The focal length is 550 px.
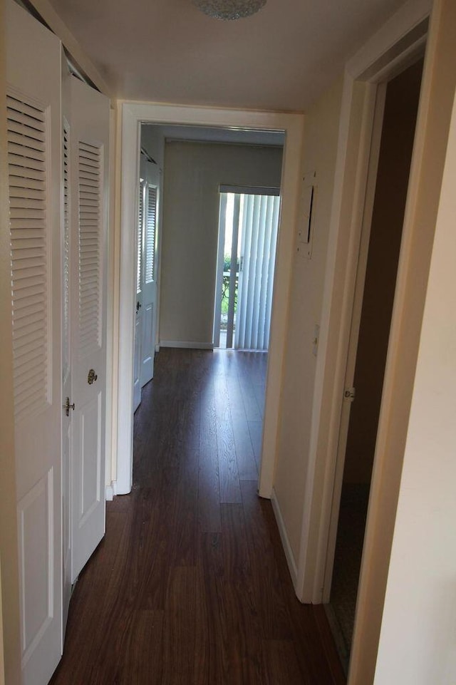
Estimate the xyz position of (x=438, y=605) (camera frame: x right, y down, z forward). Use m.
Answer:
(0.55, 0.68, 1.44)

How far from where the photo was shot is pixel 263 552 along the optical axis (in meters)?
2.81

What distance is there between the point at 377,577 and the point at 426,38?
59.4 inches

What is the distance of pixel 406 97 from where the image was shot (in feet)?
8.92

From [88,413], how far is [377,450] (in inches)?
54.5

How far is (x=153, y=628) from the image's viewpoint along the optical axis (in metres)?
2.25

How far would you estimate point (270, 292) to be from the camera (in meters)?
6.97

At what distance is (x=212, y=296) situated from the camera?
693cm

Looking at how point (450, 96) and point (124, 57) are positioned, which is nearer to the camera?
point (450, 96)

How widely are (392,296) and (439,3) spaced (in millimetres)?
2097

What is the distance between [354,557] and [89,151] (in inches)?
89.5

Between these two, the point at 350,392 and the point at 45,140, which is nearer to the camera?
the point at 45,140

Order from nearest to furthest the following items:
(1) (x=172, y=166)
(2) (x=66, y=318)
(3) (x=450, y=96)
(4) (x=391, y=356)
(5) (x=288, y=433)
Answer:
(3) (x=450, y=96)
(4) (x=391, y=356)
(2) (x=66, y=318)
(5) (x=288, y=433)
(1) (x=172, y=166)

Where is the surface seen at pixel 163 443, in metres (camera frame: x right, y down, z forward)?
(-0.48, 0.74, 4.07)

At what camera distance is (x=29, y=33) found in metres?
1.46

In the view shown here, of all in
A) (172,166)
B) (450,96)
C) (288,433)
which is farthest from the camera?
(172,166)

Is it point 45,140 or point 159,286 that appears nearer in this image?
point 45,140

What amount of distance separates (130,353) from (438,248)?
2214 mm

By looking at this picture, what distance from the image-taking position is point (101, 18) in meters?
1.78

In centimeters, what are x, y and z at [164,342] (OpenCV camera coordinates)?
(-80, 0, 702)

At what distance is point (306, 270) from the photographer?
2707 mm

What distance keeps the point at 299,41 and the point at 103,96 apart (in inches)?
35.5

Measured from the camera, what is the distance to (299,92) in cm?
254
